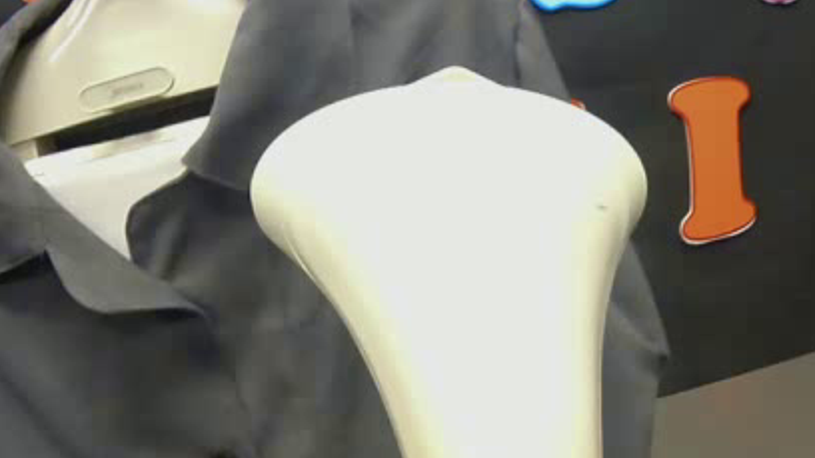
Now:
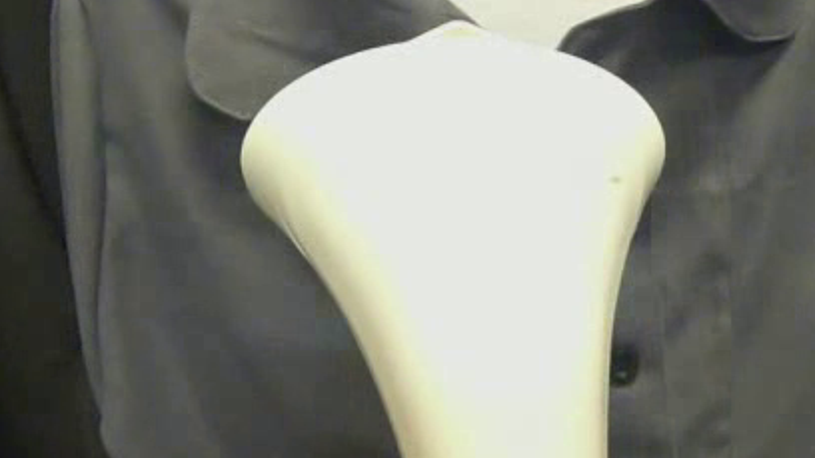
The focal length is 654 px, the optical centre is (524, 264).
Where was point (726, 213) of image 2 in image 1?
[250, 332]
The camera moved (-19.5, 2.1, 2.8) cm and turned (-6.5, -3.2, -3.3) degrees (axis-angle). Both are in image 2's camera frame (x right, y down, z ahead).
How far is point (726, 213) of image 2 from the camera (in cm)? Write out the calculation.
Same point in image 1: (250, 332)
Lens distortion: too large to triangulate
Depth ≈ 26.3 cm
